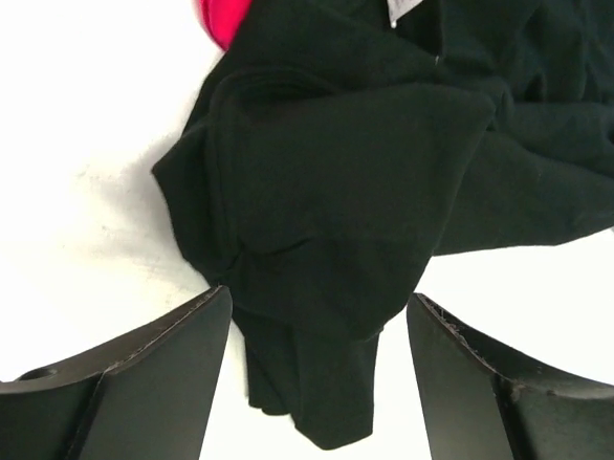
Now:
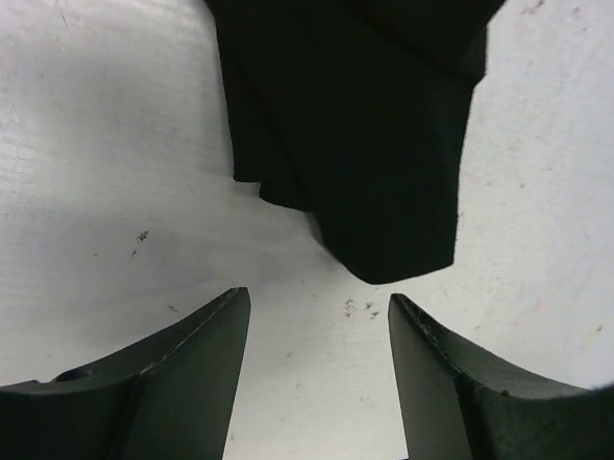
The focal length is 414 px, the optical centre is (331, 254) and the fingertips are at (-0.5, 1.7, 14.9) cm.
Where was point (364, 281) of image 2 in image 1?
[321, 449]
